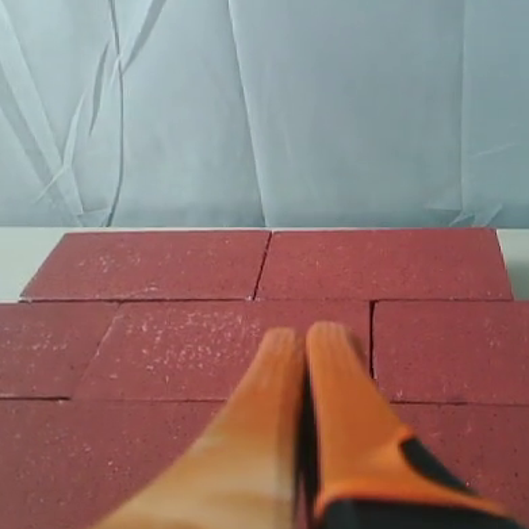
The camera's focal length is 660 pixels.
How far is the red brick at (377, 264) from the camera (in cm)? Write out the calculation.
Physical size: about 23.3 cm
Endpoints: (265, 264), (503, 264)
Apparent size = 503 - 265 = 238 px
Distance = focal length * physical size / apparent size = 660 * 23.3 / 238 = 64.6 cm
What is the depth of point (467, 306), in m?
0.592
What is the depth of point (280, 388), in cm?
9.2
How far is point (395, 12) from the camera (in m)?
0.675
